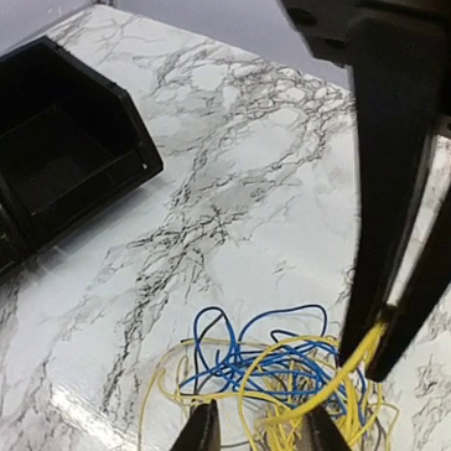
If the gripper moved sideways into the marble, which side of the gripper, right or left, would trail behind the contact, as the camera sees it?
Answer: right
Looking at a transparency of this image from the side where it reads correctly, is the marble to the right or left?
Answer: left
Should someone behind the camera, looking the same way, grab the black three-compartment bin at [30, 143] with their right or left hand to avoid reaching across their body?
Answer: left
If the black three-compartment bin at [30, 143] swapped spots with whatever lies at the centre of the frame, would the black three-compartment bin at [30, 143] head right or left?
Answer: right
